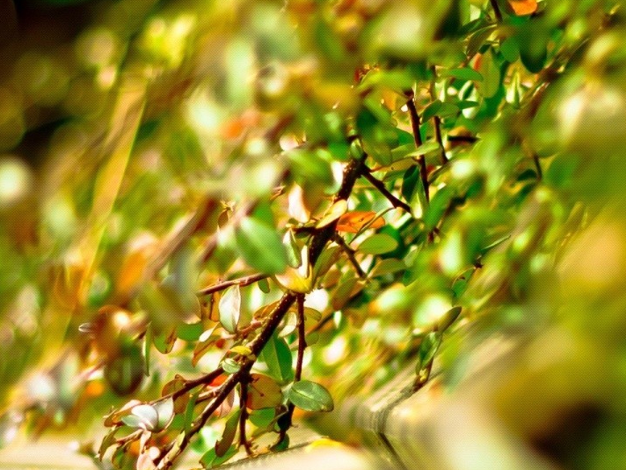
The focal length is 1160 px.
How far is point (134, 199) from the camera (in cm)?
46.7
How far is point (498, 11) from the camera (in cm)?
30.6
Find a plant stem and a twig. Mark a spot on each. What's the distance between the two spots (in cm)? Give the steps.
Plant stem: at (418, 144), depth ≈ 33.2 cm
Twig: at (209, 407), depth ≈ 33.1 cm
Offset in the image plane ≈ 9.5 cm
Depth offset = 33.2 - 33.1 = 0.1 cm
Distance = sqrt(offset in the image plane^2 + depth offset^2) = sqrt(9.5^2 + 0.1^2) = 9.5 cm
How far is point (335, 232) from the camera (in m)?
0.34
